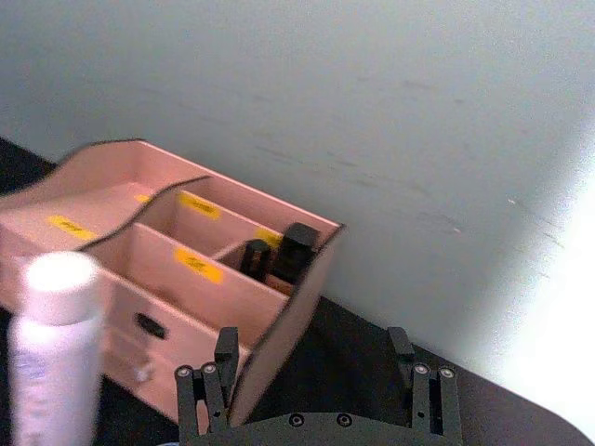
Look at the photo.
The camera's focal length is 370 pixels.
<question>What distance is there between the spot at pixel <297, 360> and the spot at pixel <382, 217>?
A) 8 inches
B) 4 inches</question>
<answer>A) 8 inches</answer>
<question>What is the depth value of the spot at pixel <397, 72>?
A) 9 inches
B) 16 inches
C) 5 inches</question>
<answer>B) 16 inches</answer>
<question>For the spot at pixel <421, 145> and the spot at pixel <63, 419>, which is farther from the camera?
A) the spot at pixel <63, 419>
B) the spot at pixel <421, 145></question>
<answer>B) the spot at pixel <421, 145></answer>
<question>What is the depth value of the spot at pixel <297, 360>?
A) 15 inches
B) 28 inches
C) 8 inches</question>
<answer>A) 15 inches</answer>
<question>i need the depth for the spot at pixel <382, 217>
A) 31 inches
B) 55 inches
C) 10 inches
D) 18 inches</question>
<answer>D) 18 inches</answer>
